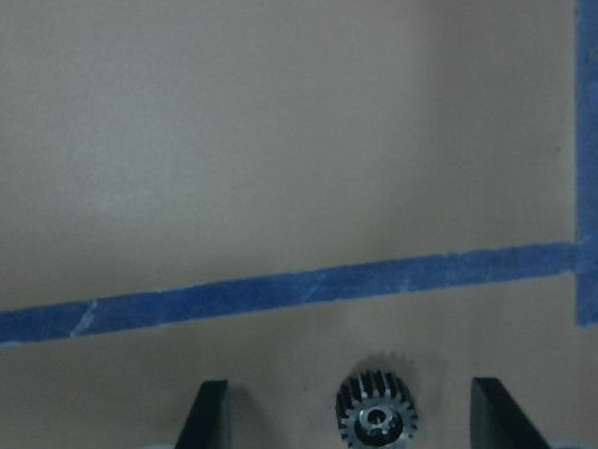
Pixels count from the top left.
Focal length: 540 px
Where along the depth axis is the spot at pixel <223, 165>, counting from the camera (cm)?
Answer:
14 centimeters
is the spot at pixel <223, 113> closer than 33 centimeters to the camera
Answer:
Yes
Which of the spot at pixel <427, 381> and the spot at pixel <403, 101> is at the greater distance from the camera?
Answer:
The spot at pixel <427, 381>
How far does the camera sit from the spot at pixel <499, 108> (cm)?
Answer:
14 centimeters
camera to the spot at pixel <455, 401> distance pls
I need it in cm.
Answer:
16 centimeters
